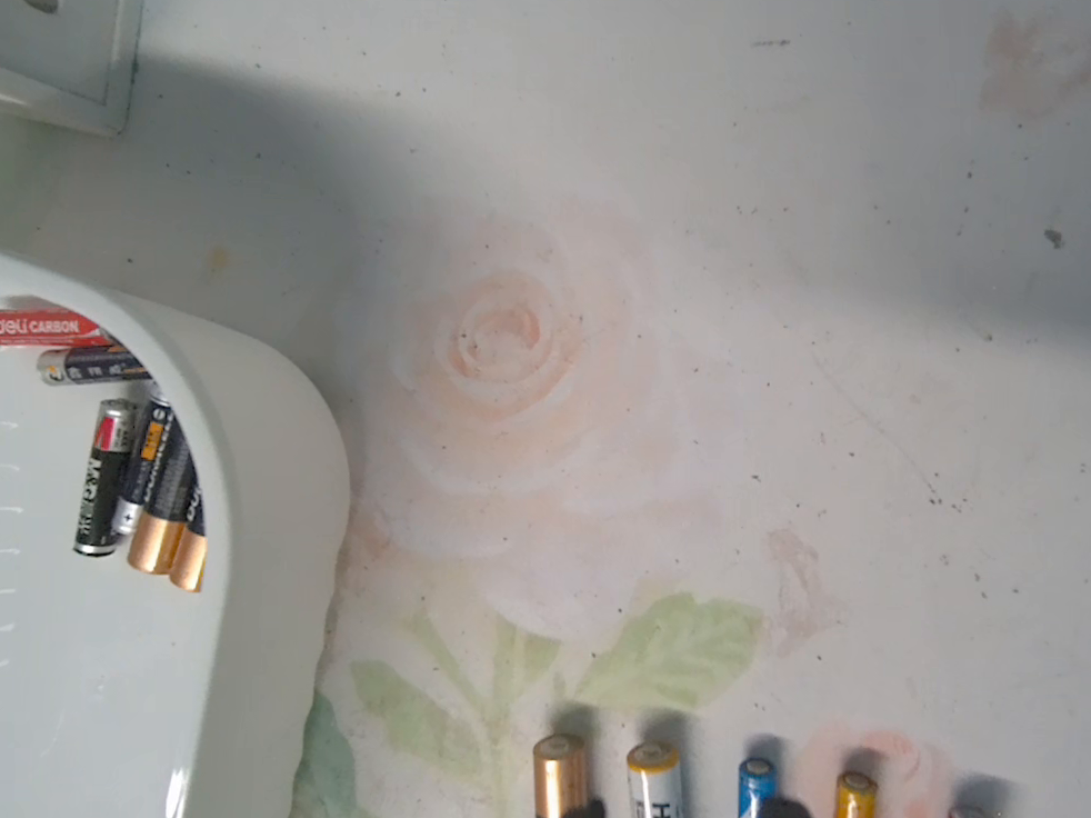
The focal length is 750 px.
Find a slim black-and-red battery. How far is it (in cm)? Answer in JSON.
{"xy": [110, 436], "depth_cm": 21.6}
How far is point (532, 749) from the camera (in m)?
0.212
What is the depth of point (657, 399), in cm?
20.2
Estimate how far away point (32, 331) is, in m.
0.219
